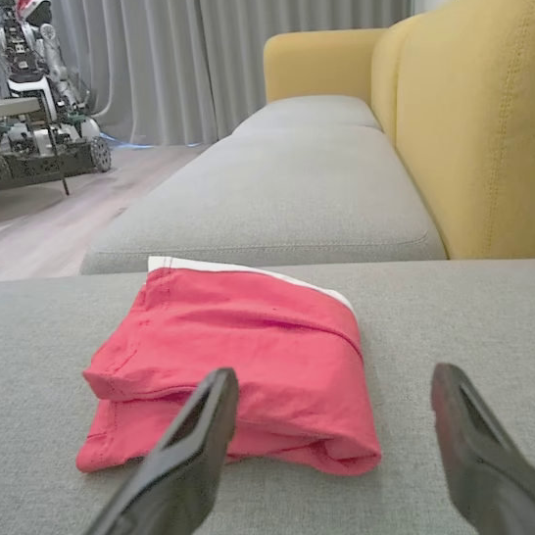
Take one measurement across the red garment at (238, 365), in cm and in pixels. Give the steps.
Real span ~ 15.2 cm
Edge pixels: (92, 363), (363, 367)
Apparent span = sqrt((363 - 92)**2 + (367 - 363)**2) = 271 px
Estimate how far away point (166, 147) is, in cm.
374.3
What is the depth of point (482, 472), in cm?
8.1
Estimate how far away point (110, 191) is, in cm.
256.2
